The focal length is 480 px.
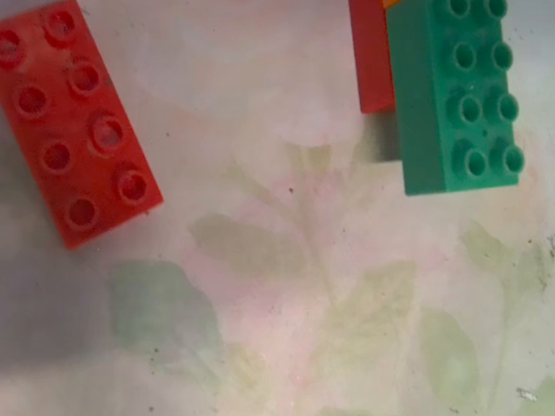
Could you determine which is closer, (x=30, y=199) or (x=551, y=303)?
(x=30, y=199)

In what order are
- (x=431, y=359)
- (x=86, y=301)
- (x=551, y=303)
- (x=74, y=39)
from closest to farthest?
(x=74, y=39) < (x=86, y=301) < (x=431, y=359) < (x=551, y=303)

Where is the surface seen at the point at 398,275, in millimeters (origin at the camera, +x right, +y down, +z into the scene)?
(45, 24, 199)

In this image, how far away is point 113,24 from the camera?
151mm

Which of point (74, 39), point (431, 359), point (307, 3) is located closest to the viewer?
point (74, 39)

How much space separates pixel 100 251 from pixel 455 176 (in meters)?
0.113

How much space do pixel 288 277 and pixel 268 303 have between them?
0.46 inches

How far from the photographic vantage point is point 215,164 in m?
0.167

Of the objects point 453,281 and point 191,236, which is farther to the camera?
point 453,281

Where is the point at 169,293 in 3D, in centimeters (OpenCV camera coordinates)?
(-3.7, 2.6, 15.9)

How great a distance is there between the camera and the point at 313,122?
0.184 meters

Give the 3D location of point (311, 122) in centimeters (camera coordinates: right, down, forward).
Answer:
(1.1, -3.0, 18.3)

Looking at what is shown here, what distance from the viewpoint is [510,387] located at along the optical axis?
8.77 inches

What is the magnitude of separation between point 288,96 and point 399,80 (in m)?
0.038

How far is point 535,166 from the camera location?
0.233m

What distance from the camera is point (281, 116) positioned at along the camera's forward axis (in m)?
0.178

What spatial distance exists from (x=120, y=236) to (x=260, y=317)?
56mm

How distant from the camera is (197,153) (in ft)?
0.537

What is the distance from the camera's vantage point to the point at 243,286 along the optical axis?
17.0 cm

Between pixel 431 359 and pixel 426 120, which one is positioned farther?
pixel 431 359

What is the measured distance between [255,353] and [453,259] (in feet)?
0.299

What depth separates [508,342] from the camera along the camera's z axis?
223 millimetres

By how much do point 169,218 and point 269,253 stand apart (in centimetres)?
3.8
